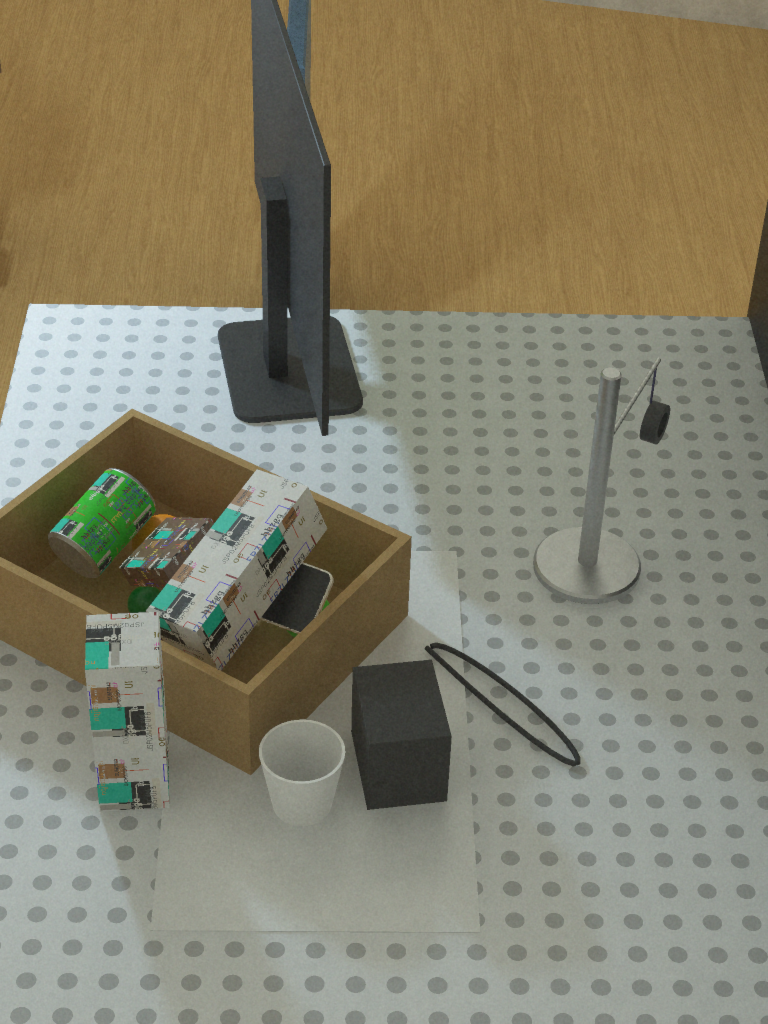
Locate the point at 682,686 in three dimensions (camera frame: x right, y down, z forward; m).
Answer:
(0.331, 0.194, 2.138)

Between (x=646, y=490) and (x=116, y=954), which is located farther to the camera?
(x=646, y=490)

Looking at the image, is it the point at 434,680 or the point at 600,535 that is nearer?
the point at 434,680

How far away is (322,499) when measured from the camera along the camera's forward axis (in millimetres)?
2180

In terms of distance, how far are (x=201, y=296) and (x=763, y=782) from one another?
2.150 m

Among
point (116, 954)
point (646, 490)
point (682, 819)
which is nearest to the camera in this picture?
point (116, 954)

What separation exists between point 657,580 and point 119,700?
71.0 cm

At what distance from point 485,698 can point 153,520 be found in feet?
1.433

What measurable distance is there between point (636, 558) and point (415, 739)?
472 millimetres

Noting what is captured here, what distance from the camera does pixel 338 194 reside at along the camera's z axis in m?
4.222

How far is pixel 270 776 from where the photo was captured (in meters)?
1.921

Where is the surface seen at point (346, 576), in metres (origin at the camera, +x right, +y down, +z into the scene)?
(-0.043, 0.074, 2.221)

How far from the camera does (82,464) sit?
2237 mm

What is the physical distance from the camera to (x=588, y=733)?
2080 millimetres

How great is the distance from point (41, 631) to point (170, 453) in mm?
296

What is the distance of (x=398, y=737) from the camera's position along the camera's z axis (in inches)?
76.03

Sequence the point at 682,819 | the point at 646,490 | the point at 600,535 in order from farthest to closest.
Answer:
the point at 646,490, the point at 600,535, the point at 682,819

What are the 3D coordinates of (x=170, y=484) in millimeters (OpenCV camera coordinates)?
(-257, -33, 2318)

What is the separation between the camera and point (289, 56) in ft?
7.311

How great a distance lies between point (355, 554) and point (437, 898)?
1.471ft

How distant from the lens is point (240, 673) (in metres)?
2.130

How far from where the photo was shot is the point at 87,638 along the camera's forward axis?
1875mm
